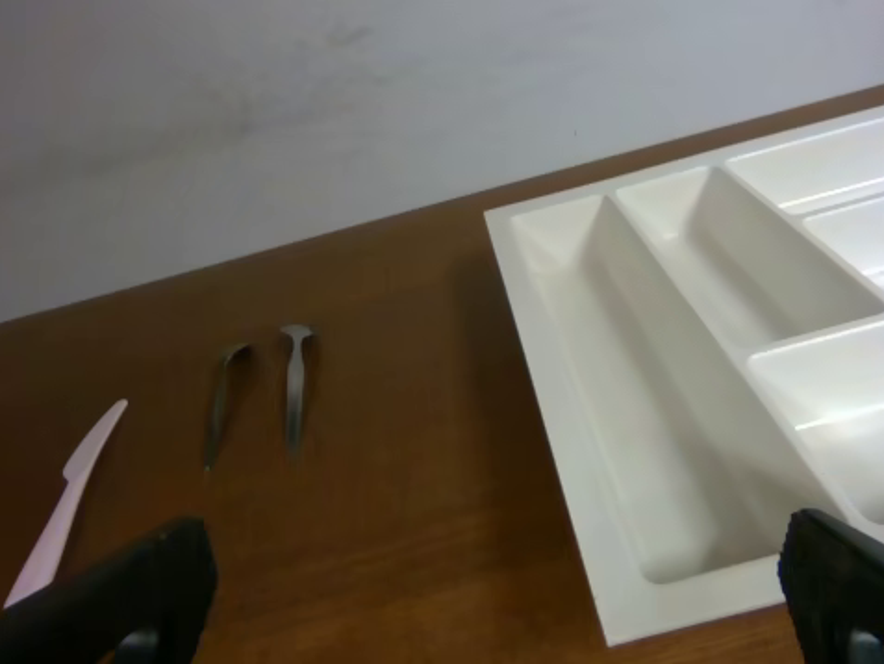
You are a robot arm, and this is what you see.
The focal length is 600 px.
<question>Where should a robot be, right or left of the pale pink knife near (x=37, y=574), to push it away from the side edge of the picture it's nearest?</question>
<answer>Left</answer>
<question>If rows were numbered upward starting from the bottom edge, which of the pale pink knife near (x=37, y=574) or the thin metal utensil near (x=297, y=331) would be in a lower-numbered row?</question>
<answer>The pale pink knife</answer>
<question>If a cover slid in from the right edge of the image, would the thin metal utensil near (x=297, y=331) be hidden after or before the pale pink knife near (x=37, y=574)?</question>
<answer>Before</answer>
